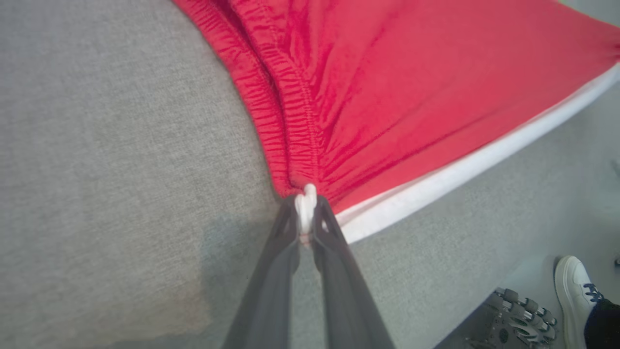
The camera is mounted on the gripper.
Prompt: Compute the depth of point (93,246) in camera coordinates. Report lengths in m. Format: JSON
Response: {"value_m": 0.095}

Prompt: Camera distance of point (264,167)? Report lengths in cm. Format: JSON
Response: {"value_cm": 12.4}

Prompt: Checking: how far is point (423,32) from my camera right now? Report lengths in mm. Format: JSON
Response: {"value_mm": 167}

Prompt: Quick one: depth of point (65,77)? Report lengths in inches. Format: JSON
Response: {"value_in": 4.1}

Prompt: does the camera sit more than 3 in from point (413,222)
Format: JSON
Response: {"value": true}

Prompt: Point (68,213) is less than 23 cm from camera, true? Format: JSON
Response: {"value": true}

